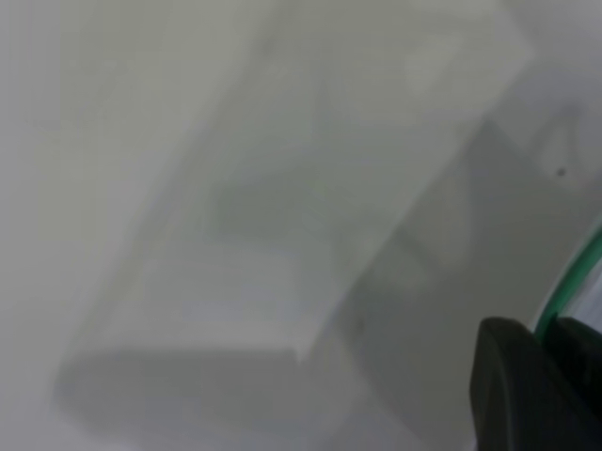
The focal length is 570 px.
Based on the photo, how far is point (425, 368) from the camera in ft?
0.895

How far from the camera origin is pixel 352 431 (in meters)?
0.261

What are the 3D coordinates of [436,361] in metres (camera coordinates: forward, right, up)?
(0.275, 0.061, -0.061)

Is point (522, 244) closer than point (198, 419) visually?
No

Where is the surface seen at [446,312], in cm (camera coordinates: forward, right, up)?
(28.0, 6.7, -3.9)

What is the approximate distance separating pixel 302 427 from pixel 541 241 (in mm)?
152

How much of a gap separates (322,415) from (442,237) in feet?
0.341

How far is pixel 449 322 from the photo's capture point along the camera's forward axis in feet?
0.917

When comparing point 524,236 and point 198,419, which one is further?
point 524,236

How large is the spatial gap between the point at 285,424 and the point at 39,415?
0.101 metres

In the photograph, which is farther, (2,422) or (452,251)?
(452,251)

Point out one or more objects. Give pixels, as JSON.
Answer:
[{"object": "strip", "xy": [576, 277]}]

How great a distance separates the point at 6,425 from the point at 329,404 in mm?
134

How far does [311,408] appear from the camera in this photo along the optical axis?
25.9cm

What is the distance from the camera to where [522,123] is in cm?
30.5

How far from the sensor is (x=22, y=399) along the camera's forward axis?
0.237m

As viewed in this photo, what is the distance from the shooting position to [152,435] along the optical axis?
0.800 ft

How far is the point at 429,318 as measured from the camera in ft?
0.912
